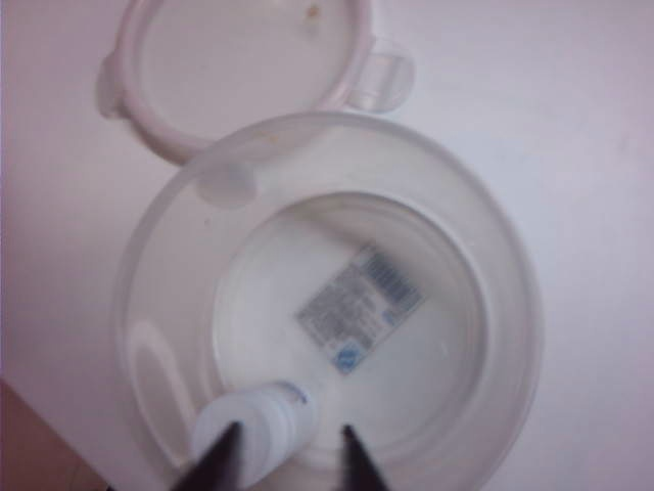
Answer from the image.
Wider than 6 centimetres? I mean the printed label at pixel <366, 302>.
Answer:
no
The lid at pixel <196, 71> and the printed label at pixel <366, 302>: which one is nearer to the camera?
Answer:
printed label
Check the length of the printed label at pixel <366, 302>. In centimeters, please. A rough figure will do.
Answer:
6
